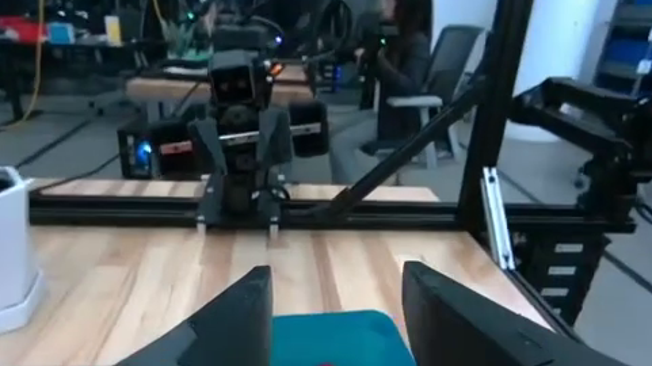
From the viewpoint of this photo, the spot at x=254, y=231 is 66.8 cm away.
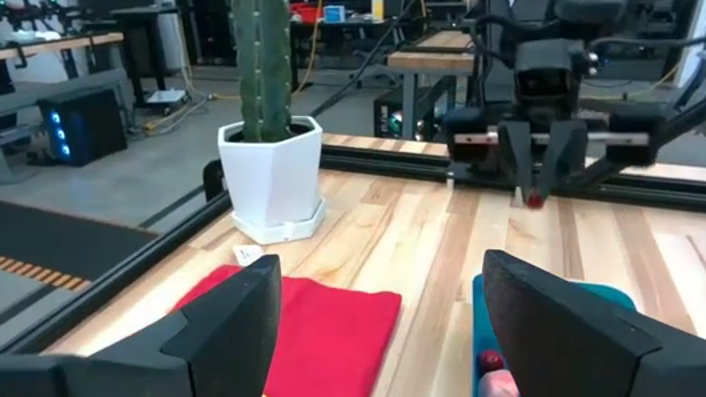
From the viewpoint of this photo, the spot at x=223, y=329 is 6.8 cm away.
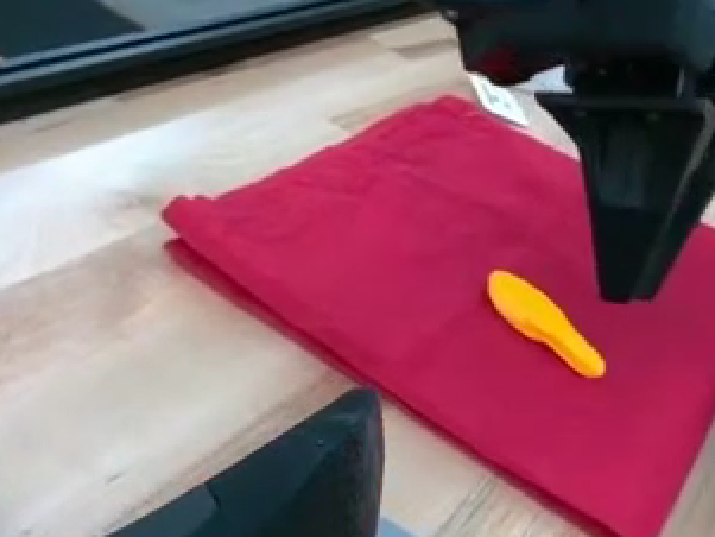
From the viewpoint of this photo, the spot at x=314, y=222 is 36.1 cm away.
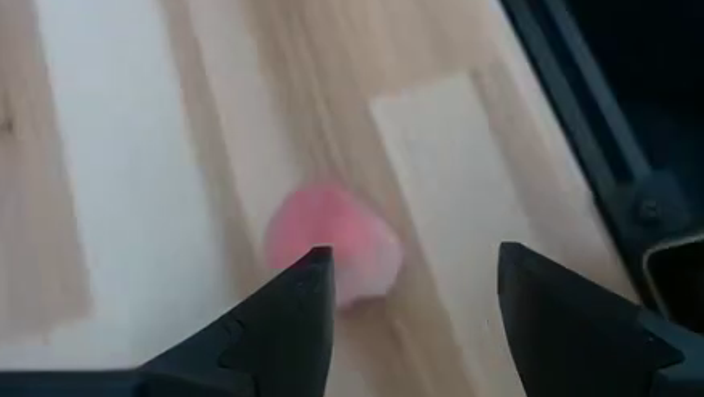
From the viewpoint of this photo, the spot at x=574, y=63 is 15.8 cm away.
